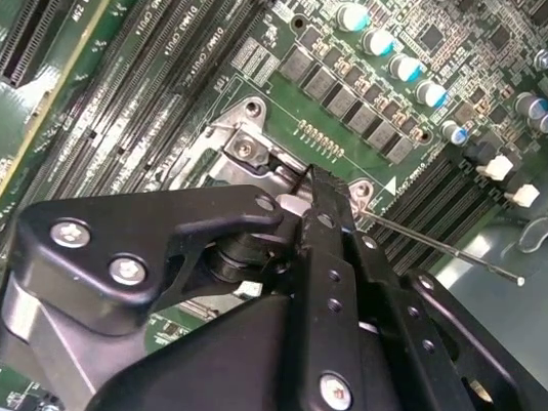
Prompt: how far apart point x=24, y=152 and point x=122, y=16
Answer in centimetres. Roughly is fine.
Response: 5 centimetres

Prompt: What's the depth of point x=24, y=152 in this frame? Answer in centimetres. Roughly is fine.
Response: 11 centimetres

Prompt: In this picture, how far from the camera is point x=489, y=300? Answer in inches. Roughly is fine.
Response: 7 inches

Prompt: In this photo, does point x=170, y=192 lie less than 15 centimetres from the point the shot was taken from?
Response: yes

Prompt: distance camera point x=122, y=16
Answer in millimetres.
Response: 129 millimetres

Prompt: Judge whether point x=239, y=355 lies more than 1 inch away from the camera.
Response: yes

